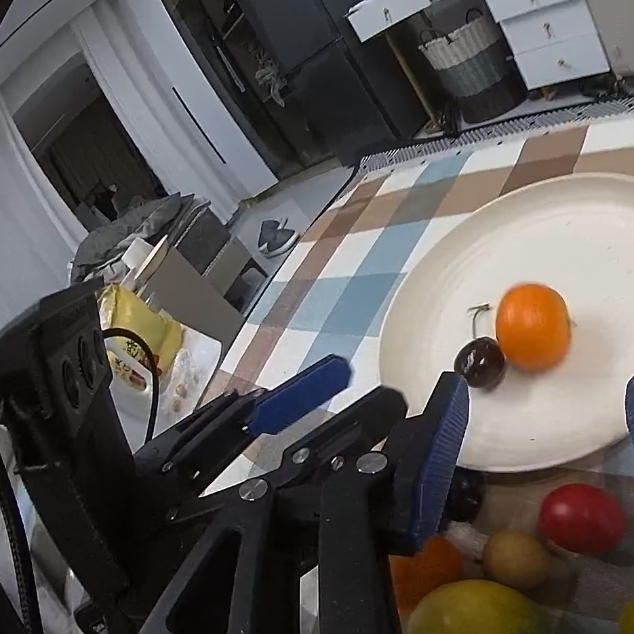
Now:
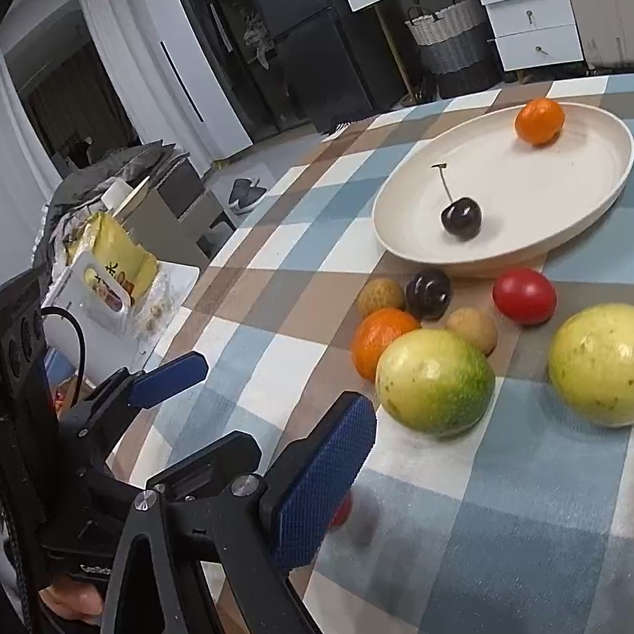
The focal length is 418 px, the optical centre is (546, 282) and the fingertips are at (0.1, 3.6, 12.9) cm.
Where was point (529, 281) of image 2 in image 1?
[585, 506]
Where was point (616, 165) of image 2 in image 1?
out of view
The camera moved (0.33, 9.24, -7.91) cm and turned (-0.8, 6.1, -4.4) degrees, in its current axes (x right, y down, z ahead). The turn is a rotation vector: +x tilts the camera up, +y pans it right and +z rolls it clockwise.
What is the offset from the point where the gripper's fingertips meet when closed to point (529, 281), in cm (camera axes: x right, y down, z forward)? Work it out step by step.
In image 1: (585, 506)
Lens distortion: too large to triangulate
Estimated depth ≈ 23.1 cm
Right of the camera = (x - centre x) × depth / focal length = (529 - 546) × 23.1 / 418 = -0.9 cm
Down from the camera = (y - centre y) × depth / focal length = (281 - 282) × 23.1 / 418 = -0.1 cm
Offset = (right, down, depth) - fingertips = (-0.9, -0.1, 23.1) - (0.1, 3.6, 12.9) = (-1.0, -3.7, 10.2) cm
Would closing now pinch that exact spot? no
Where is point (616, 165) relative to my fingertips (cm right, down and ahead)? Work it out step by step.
In image 1: out of view, so can't triangulate
Estimated depth ≈ 31.7 cm
Right of the camera ≈ 5.5 cm
Down from the camera ≈ -9.2 cm
Offset = (right, down, depth) - fingertips = (5.5, -9.2, 31.7) - (0.1, 3.6, 12.9) = (5.4, -12.8, 18.8) cm
Would closing now pinch that exact spot? no
